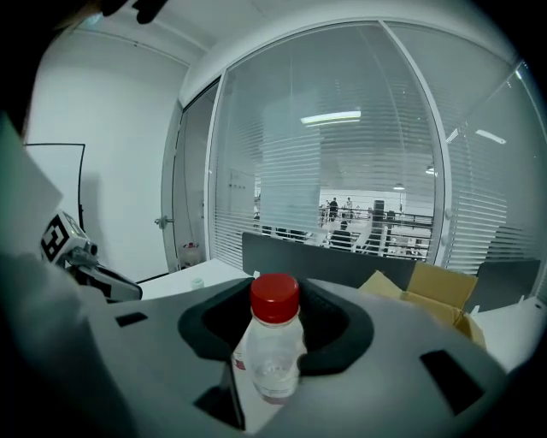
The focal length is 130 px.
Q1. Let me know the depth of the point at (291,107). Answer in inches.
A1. Approximately 21.0 in.

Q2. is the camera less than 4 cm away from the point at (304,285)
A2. no

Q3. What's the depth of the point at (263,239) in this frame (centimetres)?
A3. Depth: 59.5 cm.

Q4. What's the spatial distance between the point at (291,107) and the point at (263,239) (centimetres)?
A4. I get 67.1 cm.

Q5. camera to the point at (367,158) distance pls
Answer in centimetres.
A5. Its depth is about 41.1 cm.

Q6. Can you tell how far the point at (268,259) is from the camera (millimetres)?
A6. That's 587 mm.

